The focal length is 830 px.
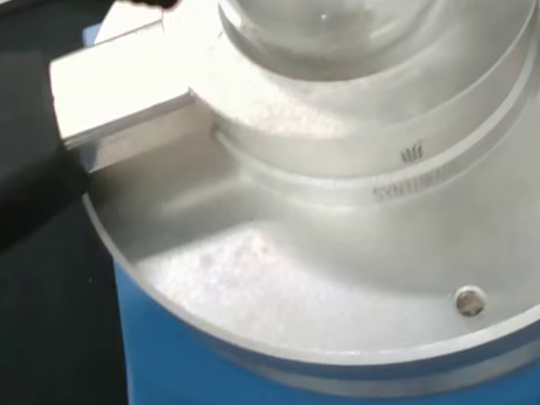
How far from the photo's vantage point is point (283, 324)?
0.168m

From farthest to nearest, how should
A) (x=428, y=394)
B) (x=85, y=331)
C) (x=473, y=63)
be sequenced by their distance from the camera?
(x=85, y=331) > (x=428, y=394) > (x=473, y=63)

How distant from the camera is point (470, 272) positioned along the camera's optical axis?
0.165 meters

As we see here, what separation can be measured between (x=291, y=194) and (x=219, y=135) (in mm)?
20

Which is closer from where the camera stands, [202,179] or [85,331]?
[202,179]

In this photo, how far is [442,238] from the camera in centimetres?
16.9

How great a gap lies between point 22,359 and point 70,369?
0.016 metres

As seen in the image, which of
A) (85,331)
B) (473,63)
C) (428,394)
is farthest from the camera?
(85,331)

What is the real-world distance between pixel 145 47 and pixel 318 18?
0.041 metres

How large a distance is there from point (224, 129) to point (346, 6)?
38 millimetres

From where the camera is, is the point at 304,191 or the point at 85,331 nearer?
the point at 304,191

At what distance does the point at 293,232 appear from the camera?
17.6cm

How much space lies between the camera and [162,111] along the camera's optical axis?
0.170m

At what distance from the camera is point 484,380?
0.181 metres

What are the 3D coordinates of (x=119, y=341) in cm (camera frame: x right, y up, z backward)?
(-4.5, -4.1, -25.4)

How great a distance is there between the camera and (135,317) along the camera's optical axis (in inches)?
8.37

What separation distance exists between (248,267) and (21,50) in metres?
0.184

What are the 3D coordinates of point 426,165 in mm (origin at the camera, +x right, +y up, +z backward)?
(32, 7, -168)

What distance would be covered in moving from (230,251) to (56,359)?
102 mm

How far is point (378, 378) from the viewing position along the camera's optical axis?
17.0cm

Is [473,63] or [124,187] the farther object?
[124,187]

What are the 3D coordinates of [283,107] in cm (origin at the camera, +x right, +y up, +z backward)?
(0.3, 1.8, -16.2)

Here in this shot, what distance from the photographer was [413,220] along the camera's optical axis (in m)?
0.172
